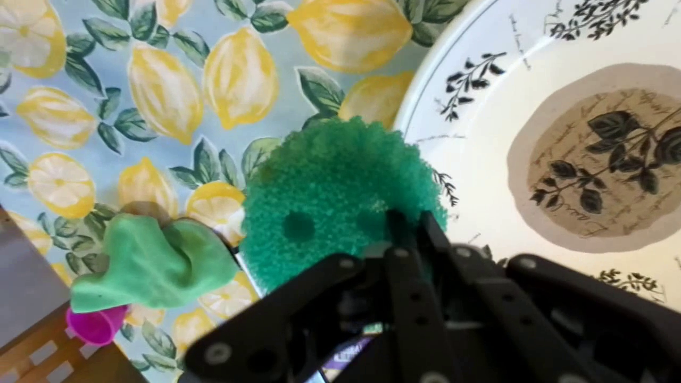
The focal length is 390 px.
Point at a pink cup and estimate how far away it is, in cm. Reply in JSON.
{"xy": [96, 324], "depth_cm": 45.5}
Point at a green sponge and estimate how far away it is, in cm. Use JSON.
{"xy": [340, 175], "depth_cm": 16.8}
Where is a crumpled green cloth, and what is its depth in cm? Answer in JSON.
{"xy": [155, 260], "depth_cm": 39.5}
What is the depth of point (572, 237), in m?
0.328
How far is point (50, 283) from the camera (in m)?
1.390
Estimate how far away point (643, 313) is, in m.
0.098
